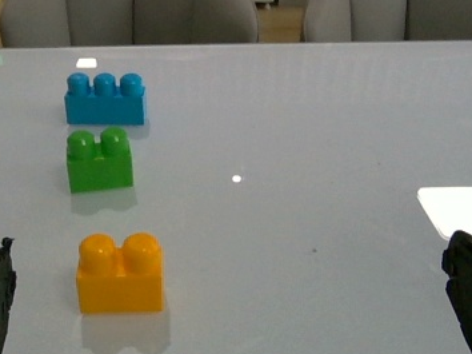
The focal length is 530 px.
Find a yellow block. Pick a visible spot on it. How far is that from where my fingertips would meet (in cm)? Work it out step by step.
Where the fingertips would meet: pixel (214, 237), depth ≈ 10.2 cm
Yellow block: pixel (120, 275), depth ≈ 38.2 cm
Ahead = object depth - fingertip depth = 38.2 - 10.2 = 28.0 cm
Right of the fingertips ≈ -4.2 cm
Down from the fingertips ≈ 8.6 cm
Straight-line distance = sqrt(ahead^2 + right^2 + down^2) = sqrt(28.0^2 + (-4.2)^2 + 8.6^2) = 29.6 cm
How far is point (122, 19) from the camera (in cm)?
105.9
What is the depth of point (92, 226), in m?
0.492
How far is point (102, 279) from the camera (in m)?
0.382
